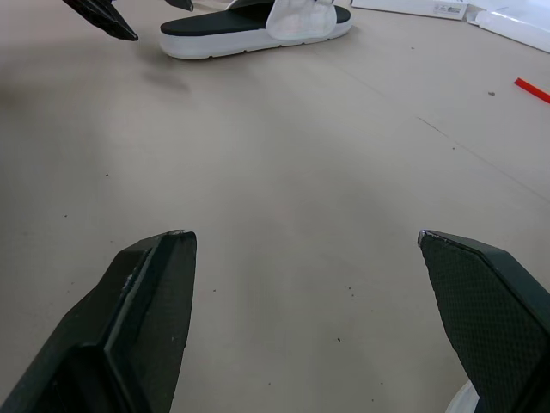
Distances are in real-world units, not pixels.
From the spot at pixel <155, 146> to the spot at pixel <314, 245> it is 0.149 metres.
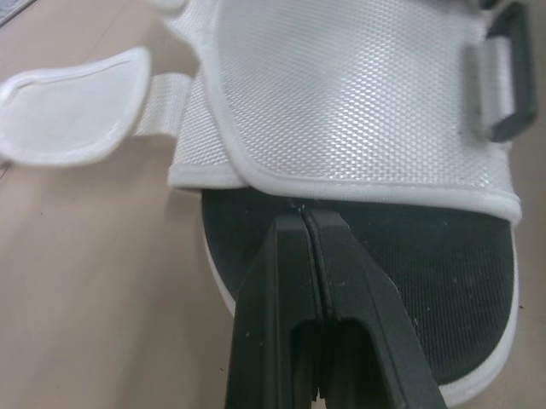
From the spot at pixel <307, 150> to the spot at pixel <152, 116> it is 0.074 metres.
